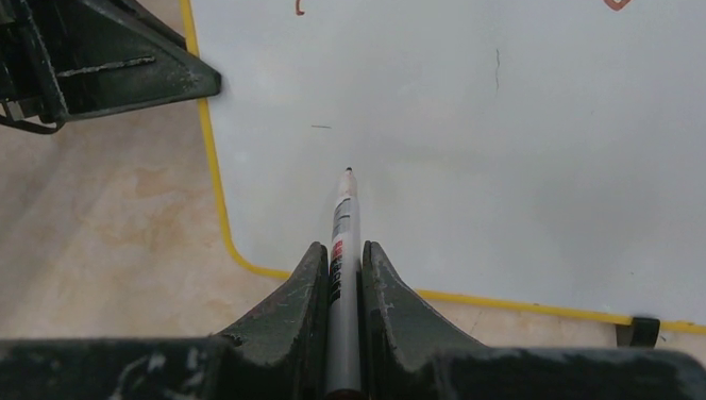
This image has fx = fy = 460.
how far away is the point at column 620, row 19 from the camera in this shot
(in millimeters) 194 millimeters
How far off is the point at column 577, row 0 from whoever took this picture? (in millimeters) 194 millimeters
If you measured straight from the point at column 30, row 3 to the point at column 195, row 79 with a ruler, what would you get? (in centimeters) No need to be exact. 8 centimeters
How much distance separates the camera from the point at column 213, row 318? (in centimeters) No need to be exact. 33 centimeters
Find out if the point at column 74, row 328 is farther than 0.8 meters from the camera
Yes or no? no
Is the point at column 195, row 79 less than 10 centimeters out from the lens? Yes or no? no
